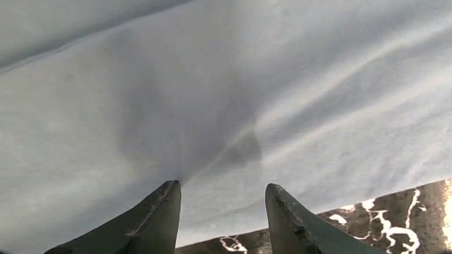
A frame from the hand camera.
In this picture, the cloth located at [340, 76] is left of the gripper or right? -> It's right for the cloth located at [340, 76].
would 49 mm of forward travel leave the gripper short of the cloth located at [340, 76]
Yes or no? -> No.
